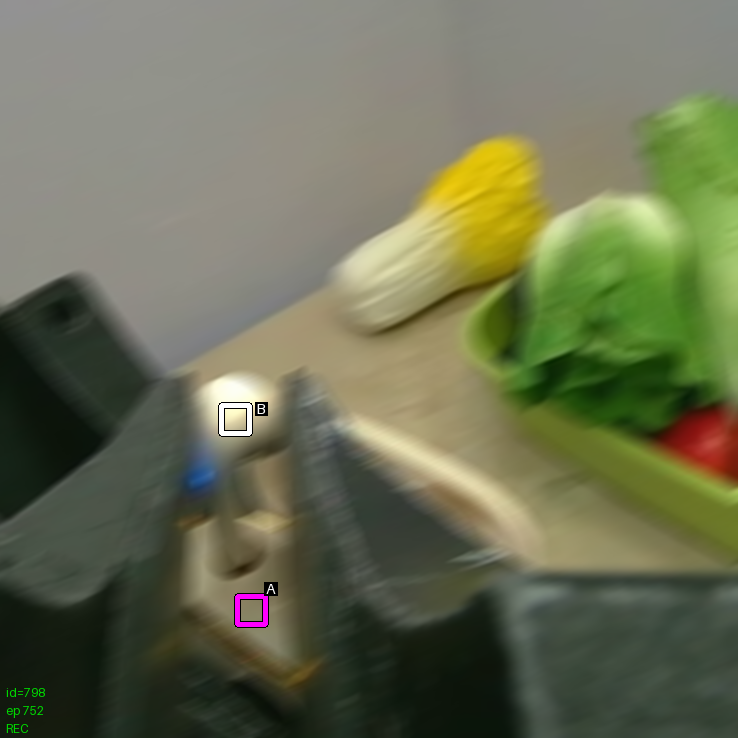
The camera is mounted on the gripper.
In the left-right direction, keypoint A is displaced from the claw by 2 mm to the right.
